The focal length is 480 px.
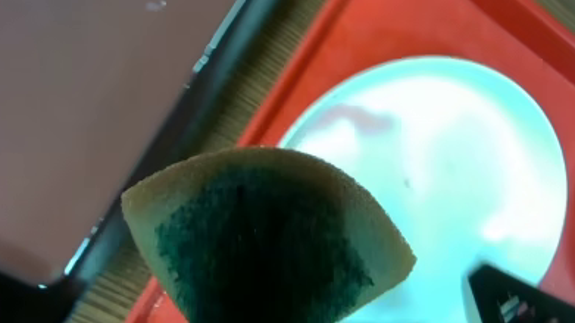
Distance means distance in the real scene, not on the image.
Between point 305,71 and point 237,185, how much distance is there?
0.181 meters

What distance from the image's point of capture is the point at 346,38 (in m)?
0.249

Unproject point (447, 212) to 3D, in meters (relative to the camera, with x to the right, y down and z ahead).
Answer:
(0.094, 0.029, 0.287)

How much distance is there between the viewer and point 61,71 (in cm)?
22.3

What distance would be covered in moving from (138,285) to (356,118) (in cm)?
15.1

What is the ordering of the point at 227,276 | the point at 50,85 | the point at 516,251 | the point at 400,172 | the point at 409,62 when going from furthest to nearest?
1. the point at 516,251
2. the point at 400,172
3. the point at 409,62
4. the point at 50,85
5. the point at 227,276

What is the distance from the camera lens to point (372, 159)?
267 mm

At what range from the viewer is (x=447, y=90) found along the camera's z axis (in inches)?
10.33

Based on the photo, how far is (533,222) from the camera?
11.59 inches

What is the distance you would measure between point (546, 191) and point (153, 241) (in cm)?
27.4

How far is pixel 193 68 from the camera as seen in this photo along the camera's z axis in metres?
0.236

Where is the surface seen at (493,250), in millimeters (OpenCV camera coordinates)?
(124, 54, 299)

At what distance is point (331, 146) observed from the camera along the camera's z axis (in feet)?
0.851

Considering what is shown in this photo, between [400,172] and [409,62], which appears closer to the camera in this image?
[409,62]

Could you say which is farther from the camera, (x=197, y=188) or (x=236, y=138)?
(x=236, y=138)

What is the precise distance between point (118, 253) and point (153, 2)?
13.4 centimetres

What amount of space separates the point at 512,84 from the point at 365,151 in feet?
0.282

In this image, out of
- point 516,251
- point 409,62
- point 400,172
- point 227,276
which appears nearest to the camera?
point 227,276

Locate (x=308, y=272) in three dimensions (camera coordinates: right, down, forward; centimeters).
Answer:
(0.3, 1.7, 7.3)

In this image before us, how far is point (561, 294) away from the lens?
0.330 meters

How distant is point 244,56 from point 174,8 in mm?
42

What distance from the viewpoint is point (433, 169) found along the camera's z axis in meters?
0.277

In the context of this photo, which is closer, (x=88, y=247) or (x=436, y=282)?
(x=88, y=247)
